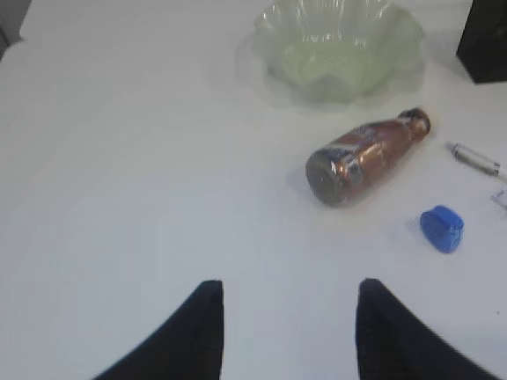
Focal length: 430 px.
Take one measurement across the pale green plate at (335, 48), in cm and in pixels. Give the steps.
Physical size ≈ 20.3 cm
Edges: (254, 50), (418, 50)
Size in the image = 418 - 254 = 164 px
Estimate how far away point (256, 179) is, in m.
0.471
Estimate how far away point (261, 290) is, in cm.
38.5
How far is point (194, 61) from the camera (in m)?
0.615
